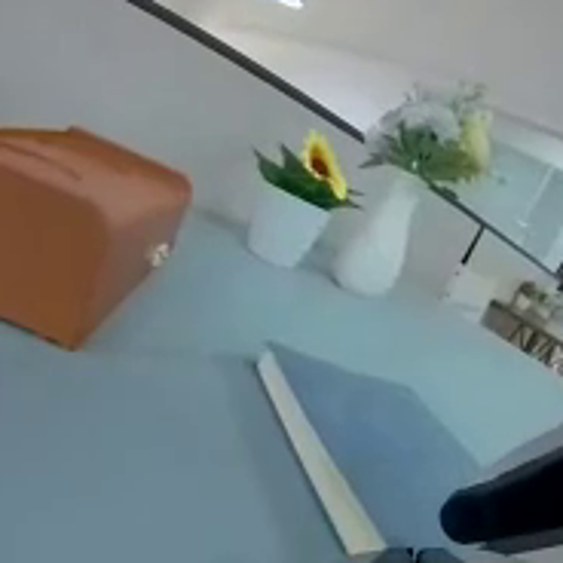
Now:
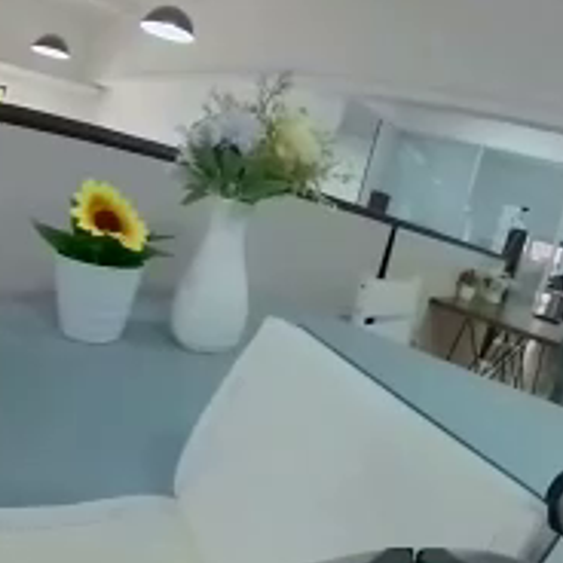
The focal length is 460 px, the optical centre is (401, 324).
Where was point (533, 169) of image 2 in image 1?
out of view
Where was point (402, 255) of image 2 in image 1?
[482, 254]
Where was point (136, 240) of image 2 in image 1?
[340, 189]
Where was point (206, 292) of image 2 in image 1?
[377, 246]
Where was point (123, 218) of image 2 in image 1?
[331, 168]
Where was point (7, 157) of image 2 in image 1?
[219, 88]
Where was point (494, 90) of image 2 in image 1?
out of view
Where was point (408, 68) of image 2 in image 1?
[502, 79]
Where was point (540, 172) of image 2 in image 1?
out of view
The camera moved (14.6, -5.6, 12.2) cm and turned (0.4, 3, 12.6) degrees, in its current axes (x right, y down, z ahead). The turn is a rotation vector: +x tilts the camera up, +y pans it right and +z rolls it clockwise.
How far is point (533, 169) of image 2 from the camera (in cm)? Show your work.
In image 1: out of view, so can't triangulate
Depth ≈ 403.2 cm
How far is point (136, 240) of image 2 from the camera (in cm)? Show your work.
In image 1: (340, 189)
Lens distortion: too large to triangulate
Depth ≈ 47.9 cm
